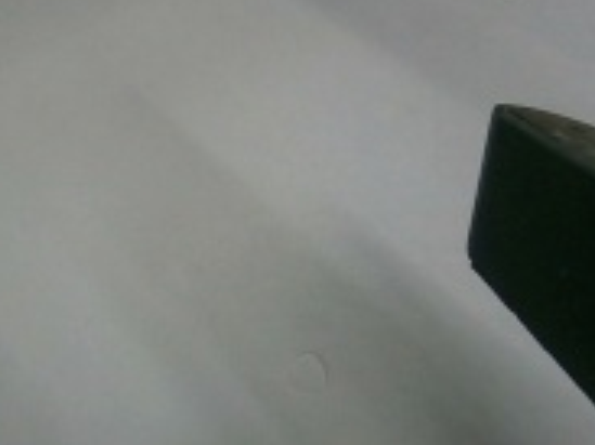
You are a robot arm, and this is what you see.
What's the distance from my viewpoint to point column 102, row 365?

13.1 centimeters

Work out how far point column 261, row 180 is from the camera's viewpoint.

14.4 centimeters

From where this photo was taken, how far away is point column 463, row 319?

13.0 centimeters

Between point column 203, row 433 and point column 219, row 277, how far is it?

2.9 centimeters

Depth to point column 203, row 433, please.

12.5 centimeters

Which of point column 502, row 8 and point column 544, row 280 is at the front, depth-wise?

point column 544, row 280

